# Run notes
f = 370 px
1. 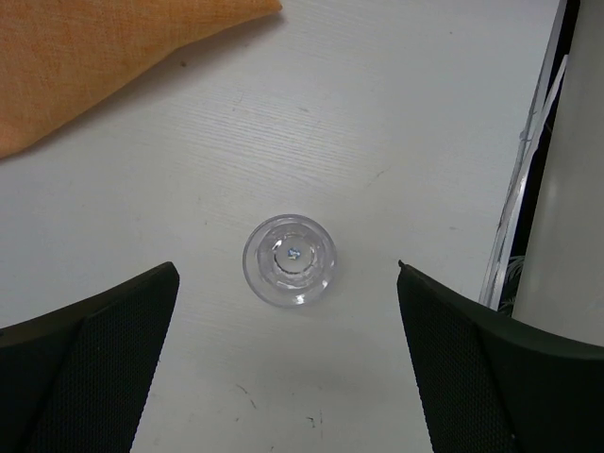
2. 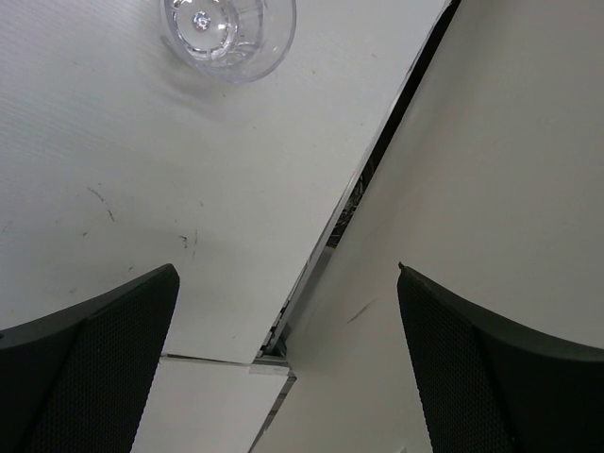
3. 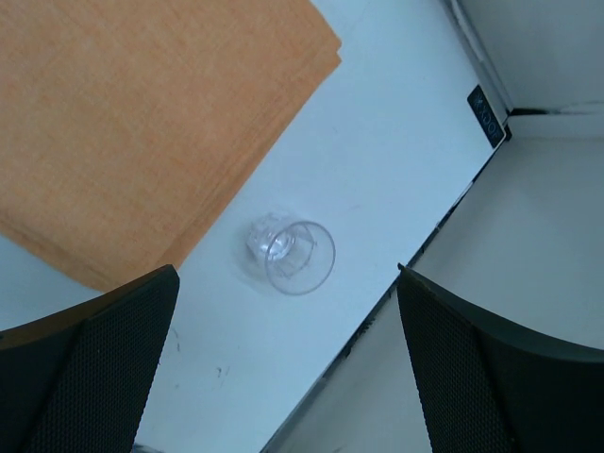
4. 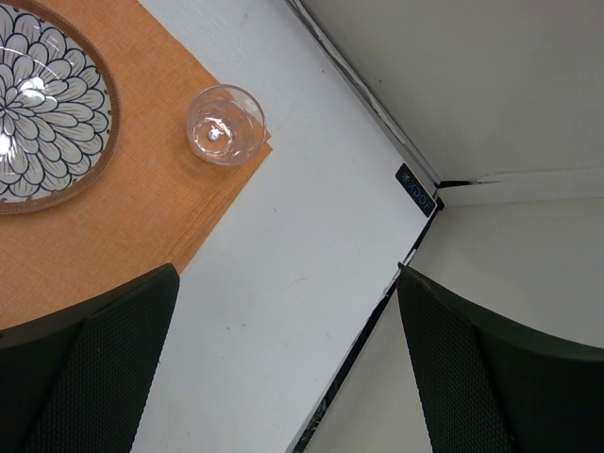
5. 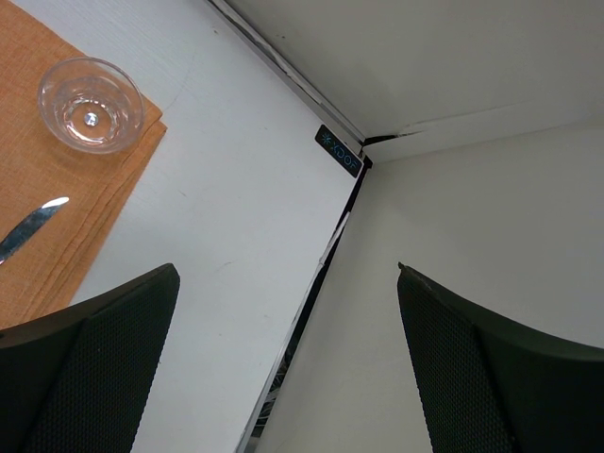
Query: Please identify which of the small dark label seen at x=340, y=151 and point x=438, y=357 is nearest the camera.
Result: point x=438, y=357
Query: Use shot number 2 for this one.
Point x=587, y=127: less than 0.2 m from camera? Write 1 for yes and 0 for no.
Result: 0
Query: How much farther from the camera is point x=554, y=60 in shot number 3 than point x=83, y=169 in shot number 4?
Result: 0.129 m
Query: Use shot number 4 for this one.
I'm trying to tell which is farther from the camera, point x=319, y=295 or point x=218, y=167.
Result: point x=319, y=295
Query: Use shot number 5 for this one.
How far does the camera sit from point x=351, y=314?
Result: approximately 0.579 m
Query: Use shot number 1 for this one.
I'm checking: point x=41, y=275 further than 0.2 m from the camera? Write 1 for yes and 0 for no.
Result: 1
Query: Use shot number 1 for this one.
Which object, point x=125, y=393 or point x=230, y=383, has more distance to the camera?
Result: point x=230, y=383
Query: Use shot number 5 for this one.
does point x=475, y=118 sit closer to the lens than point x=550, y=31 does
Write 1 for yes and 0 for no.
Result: 0
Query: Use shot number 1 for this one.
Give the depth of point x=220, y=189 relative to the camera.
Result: approximately 0.414 m
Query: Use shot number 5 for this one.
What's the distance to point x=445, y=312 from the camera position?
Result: approximately 0.099 m
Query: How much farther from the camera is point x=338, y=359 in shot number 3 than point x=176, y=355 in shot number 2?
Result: 0.225 m
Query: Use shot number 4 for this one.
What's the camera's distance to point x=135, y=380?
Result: approximately 0.112 m
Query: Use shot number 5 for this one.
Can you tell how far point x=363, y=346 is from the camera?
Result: approximately 0.532 m
